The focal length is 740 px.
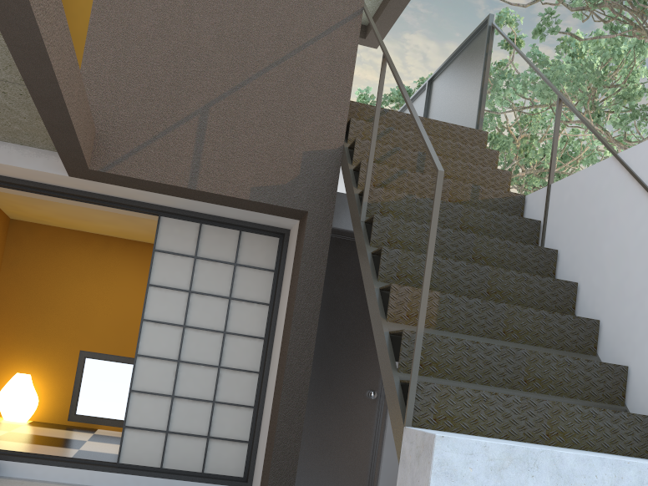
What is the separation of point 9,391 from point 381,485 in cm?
413

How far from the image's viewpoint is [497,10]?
18.6 metres

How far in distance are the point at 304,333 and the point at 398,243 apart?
3.65 ft

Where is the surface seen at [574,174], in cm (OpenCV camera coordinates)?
(143, -38, 427)

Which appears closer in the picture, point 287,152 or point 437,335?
point 437,335

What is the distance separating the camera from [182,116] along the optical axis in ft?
16.0

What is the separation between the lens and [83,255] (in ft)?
26.0

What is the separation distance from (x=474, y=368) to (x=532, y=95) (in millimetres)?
3966

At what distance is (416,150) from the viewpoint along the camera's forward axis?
520 cm

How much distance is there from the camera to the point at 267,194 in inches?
193

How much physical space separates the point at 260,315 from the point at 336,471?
1289 mm

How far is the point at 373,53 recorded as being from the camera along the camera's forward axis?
18.4 meters

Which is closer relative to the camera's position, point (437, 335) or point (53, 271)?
point (437, 335)

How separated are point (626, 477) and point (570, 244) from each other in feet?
5.68

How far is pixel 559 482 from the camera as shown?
2601 mm

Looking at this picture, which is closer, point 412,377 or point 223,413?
point 412,377

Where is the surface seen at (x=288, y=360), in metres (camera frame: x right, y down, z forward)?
(-0.23, 0.76, 4.76)

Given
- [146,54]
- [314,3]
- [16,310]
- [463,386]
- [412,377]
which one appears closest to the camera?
[412,377]

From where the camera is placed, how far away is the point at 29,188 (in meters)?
5.31

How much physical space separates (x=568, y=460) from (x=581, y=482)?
0.31ft

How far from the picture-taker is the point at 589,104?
6.89m

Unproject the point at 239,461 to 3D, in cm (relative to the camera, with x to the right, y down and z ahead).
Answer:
(-63, 161, 533)

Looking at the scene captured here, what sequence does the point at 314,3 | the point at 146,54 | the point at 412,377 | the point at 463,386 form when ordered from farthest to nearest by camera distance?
the point at 314,3 > the point at 146,54 > the point at 463,386 > the point at 412,377
